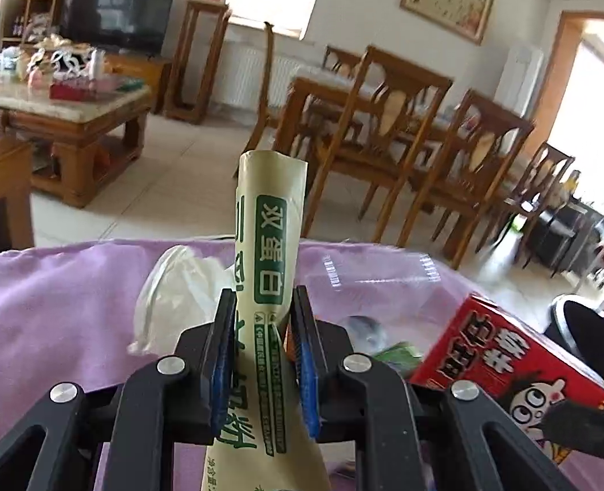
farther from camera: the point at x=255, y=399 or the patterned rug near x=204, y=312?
no patterned rug in this image
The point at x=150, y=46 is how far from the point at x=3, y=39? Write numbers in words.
one hundred ninety-three centimetres
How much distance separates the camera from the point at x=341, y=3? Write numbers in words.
two hundred eighty-five centimetres
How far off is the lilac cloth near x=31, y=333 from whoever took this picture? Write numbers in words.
sixteen centimetres
